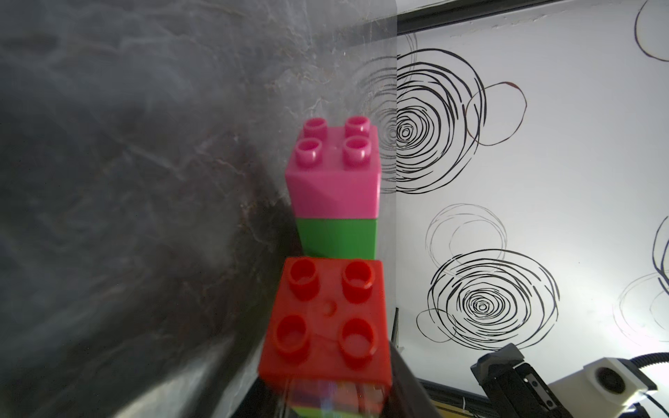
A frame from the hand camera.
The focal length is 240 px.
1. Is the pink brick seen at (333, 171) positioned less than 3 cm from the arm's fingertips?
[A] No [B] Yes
[A] No
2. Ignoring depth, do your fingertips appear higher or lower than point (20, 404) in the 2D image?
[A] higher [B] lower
[A] higher
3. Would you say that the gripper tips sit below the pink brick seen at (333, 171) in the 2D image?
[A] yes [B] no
[A] yes
